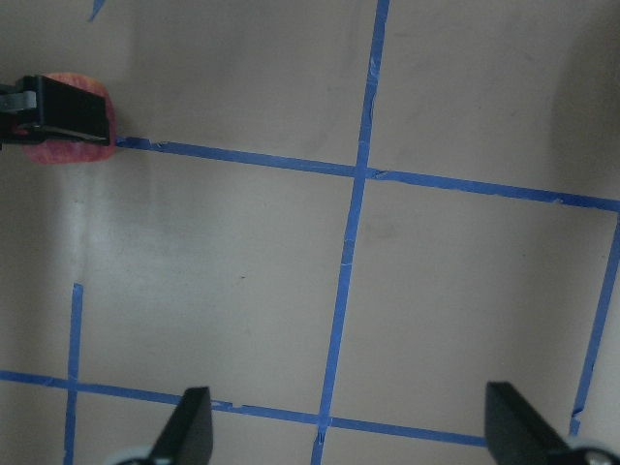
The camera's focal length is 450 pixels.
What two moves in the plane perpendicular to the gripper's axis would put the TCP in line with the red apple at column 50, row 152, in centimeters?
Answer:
Move 20.7 centimeters left and 9.7 centimeters up.
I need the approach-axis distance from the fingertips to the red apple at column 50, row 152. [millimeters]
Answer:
About 186 millimeters along the axis.
